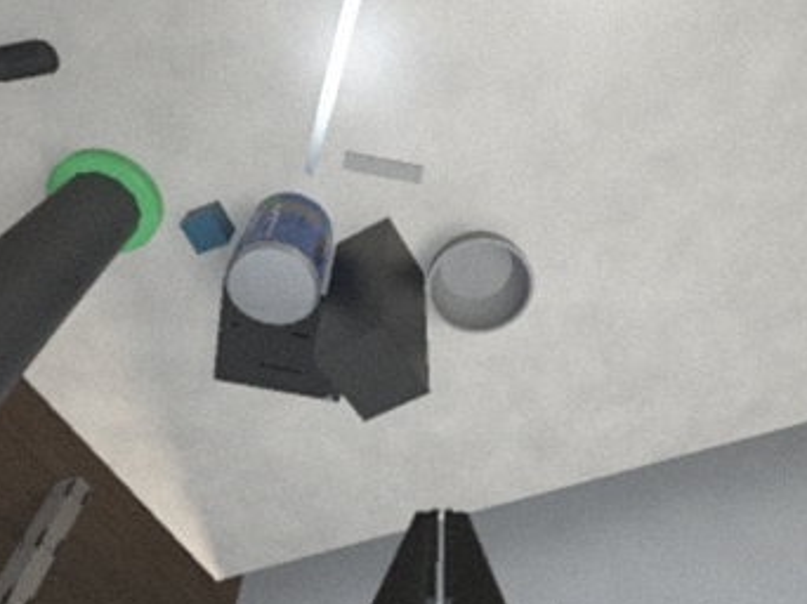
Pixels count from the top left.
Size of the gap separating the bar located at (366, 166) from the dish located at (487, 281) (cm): 5.6
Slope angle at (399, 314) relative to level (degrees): 90
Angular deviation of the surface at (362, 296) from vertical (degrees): 0
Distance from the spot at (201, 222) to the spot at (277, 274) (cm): 11.0
